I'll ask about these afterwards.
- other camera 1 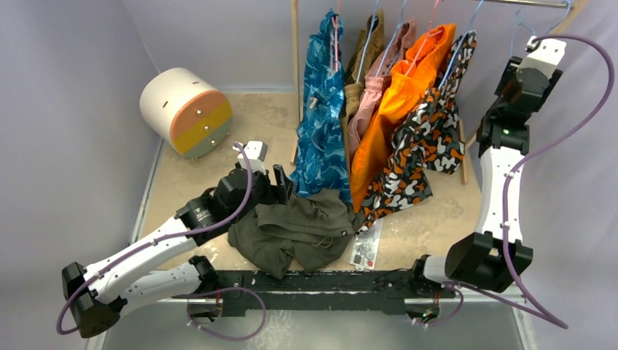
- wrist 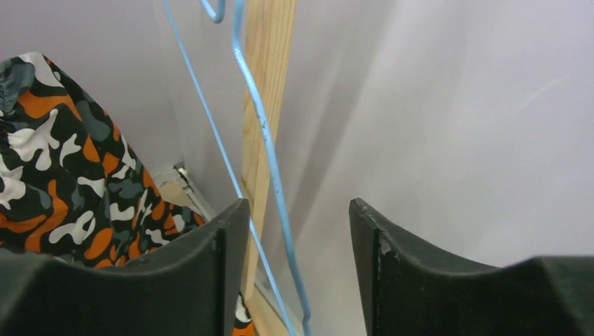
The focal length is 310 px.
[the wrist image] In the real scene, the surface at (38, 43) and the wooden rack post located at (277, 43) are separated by 396 mm, point to point.
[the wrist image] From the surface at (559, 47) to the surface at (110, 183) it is 382 mm.
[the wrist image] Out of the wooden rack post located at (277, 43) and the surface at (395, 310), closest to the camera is the surface at (395, 310).
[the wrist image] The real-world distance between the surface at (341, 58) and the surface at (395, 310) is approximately 222 mm.
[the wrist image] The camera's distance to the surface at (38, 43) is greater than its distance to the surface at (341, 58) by 114 mm.
